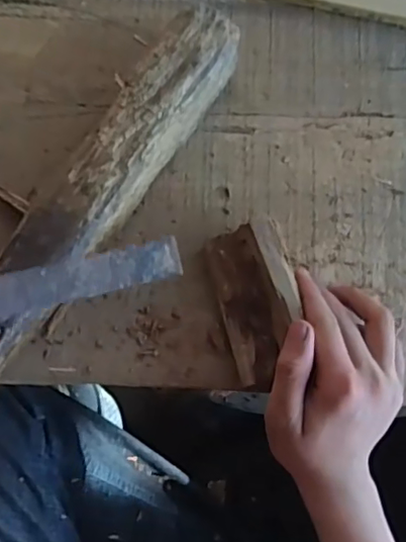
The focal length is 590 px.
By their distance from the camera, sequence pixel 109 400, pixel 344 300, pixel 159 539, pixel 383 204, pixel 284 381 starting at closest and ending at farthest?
pixel 284 381 → pixel 344 300 → pixel 383 204 → pixel 159 539 → pixel 109 400

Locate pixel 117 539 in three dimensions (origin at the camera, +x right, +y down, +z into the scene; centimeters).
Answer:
(-7.7, 24.1, 51.5)

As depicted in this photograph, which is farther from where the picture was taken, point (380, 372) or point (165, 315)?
point (165, 315)

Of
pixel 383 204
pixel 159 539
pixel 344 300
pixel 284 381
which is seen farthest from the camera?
pixel 159 539

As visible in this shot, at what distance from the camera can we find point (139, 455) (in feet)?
1.888

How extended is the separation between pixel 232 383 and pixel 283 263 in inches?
3.48

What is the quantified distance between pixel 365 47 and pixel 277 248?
0.650 feet

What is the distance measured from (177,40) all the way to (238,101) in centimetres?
7.0

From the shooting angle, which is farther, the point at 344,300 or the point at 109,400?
the point at 109,400

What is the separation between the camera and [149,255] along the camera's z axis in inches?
10.48

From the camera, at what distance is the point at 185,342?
1.327 feet

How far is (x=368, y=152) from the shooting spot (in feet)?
1.463

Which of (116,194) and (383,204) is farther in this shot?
(383,204)

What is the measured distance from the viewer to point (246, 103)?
0.456m

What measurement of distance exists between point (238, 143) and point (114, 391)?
329mm

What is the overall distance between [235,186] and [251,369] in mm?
136

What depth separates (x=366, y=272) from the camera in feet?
1.377

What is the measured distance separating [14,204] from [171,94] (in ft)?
0.435

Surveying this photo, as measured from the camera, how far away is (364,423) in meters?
0.354

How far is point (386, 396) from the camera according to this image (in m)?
0.359

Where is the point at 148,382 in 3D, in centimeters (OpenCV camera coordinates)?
(-3.6, 7.6, 39.8)

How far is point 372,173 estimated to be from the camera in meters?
0.441

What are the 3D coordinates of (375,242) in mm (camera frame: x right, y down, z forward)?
(125, -20, 426)
